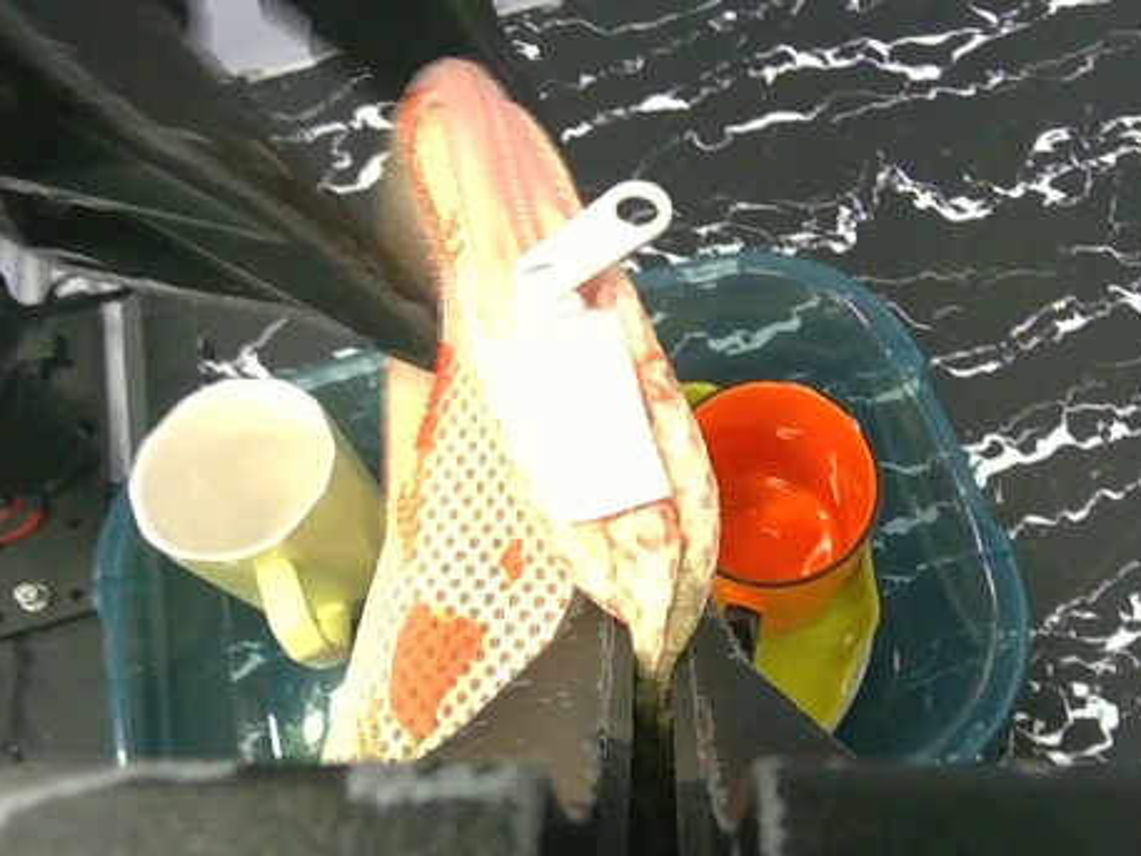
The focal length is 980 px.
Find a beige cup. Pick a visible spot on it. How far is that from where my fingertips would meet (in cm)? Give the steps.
Where the fingertips would meet: at (654, 597), depth ≈ 14.9 cm
Beige cup: at (253, 495), depth ≈ 40.5 cm
Forward = object depth - fingertip depth = 40.5 - 14.9 = 25.6 cm
Right of the fingertips ≈ -17.0 cm
Down from the fingertips ≈ -0.9 cm
Distance = sqrt(forward^2 + right^2 + down^2) = sqrt(25.6^2 + (-17.0)^2 + (-0.9)^2) = 30.7 cm
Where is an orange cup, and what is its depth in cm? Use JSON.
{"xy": [792, 457], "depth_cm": 44.3}
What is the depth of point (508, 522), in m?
0.161
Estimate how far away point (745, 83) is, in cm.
60.6
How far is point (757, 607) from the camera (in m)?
0.386
